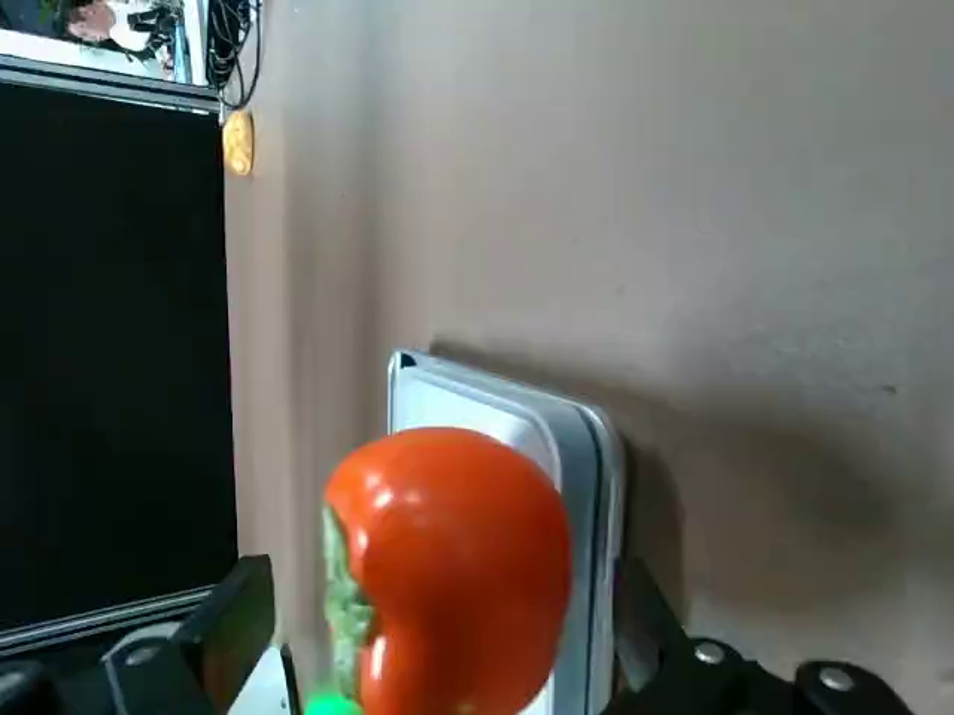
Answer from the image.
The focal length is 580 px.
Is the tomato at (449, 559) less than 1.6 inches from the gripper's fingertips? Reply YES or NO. YES
